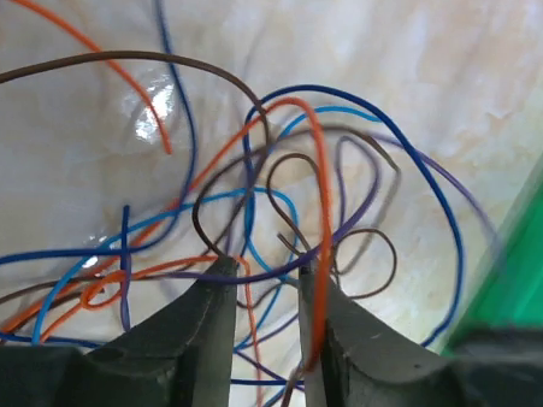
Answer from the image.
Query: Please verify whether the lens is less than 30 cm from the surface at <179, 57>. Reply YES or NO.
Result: YES
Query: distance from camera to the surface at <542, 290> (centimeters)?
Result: 30.6 cm
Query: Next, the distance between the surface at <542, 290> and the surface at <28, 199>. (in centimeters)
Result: 30.6 cm
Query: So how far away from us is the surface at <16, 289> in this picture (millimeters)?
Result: 138 mm
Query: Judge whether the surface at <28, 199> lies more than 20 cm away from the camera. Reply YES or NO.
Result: NO
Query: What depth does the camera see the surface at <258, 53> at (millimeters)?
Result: 156 mm
